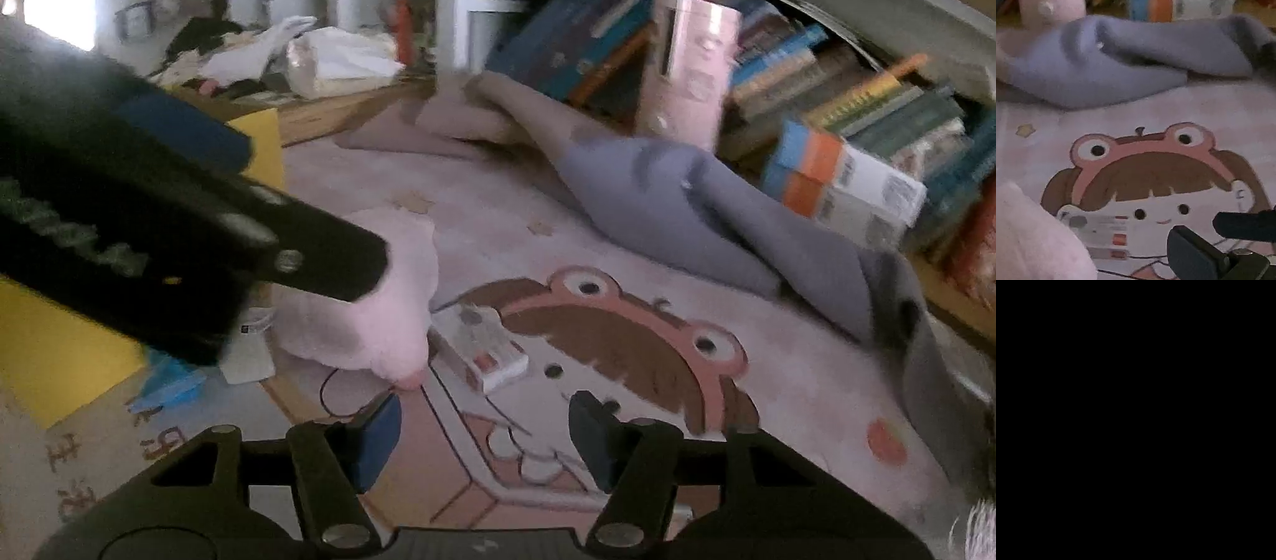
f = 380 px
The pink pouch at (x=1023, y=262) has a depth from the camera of 19.1 cm.
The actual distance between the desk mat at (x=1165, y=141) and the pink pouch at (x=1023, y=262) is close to 21.3 cm.
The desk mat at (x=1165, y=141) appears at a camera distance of 37.3 cm.
